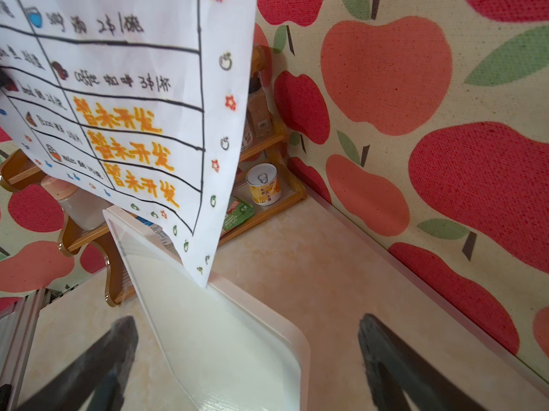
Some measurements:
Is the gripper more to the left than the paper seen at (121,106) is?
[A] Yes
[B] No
[B] No
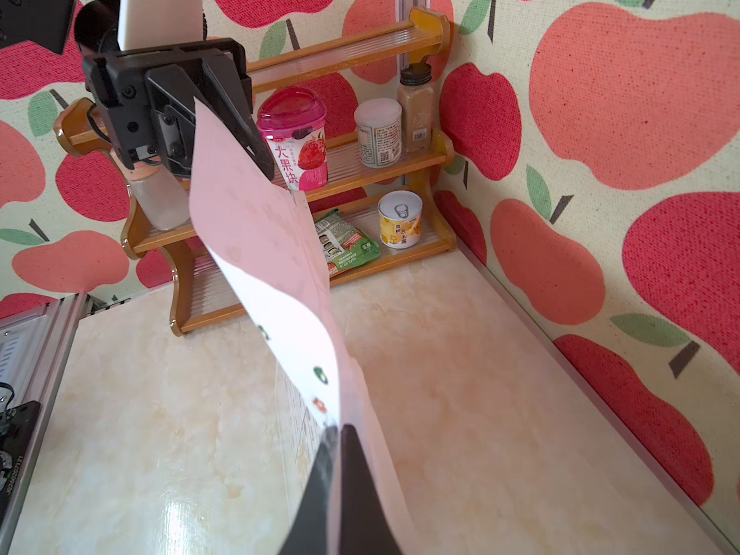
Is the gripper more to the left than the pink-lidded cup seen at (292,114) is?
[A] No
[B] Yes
[A] No
